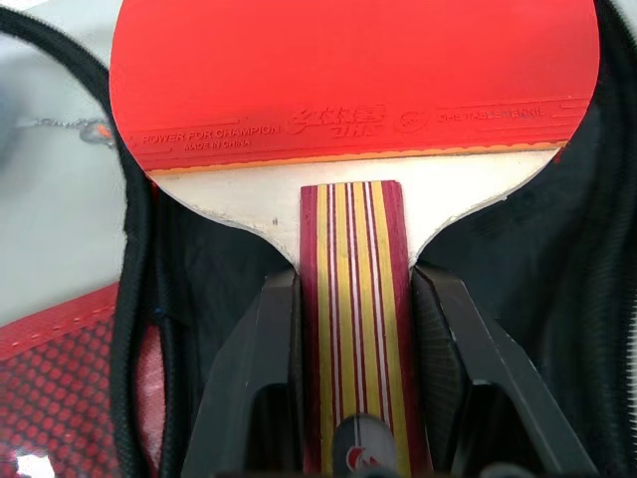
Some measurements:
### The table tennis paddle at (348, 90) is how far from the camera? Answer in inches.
4.1 inches

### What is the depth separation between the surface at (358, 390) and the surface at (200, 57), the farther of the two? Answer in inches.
1.4 inches

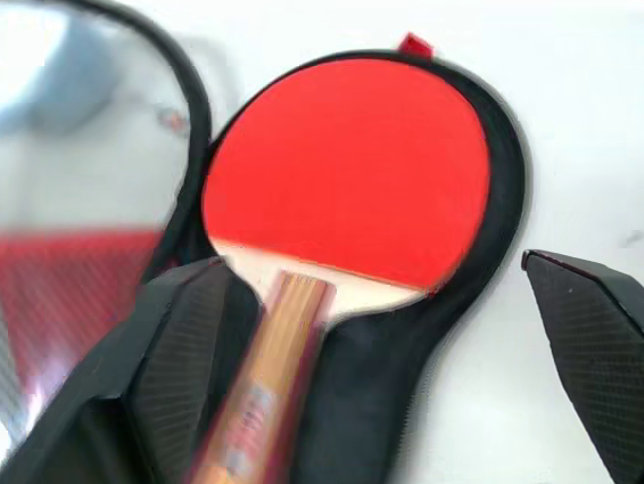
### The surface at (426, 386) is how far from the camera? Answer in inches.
8.0 inches

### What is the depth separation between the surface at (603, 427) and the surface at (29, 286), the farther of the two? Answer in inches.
5.5 inches

